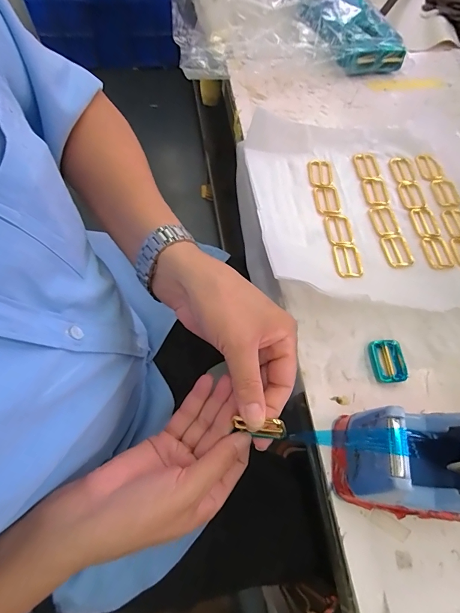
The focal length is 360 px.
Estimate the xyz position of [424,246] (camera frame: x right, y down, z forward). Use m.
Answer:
(0.240, -0.073, 0.433)

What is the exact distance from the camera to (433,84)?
594 mm

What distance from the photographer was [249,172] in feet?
1.504

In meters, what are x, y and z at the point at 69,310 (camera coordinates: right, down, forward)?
(-0.122, 0.003, 0.280)

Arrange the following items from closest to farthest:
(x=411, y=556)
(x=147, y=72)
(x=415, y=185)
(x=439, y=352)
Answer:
1. (x=411, y=556)
2. (x=439, y=352)
3. (x=415, y=185)
4. (x=147, y=72)

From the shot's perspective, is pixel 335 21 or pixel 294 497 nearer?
pixel 294 497

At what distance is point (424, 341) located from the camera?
36.6 centimetres

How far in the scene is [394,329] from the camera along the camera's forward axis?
14.95 inches

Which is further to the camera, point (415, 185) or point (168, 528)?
point (415, 185)

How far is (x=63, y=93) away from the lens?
1.083 feet

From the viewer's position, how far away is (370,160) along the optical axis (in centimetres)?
49.9

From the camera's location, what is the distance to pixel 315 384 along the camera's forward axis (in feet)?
1.142

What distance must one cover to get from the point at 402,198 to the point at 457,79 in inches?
12.46

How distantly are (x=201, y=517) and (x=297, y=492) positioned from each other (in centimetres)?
22.3

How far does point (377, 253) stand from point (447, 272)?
0.271ft

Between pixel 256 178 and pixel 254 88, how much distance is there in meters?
0.212

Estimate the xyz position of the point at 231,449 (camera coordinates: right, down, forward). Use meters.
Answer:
(0.002, 0.118, 0.288)

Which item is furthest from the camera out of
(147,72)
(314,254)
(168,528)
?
(147,72)

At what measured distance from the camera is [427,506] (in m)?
0.256

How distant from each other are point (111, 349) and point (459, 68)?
0.741m

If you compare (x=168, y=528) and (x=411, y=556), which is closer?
(x=168, y=528)

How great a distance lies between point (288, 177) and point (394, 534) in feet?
1.357

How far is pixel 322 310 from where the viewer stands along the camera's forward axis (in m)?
0.390
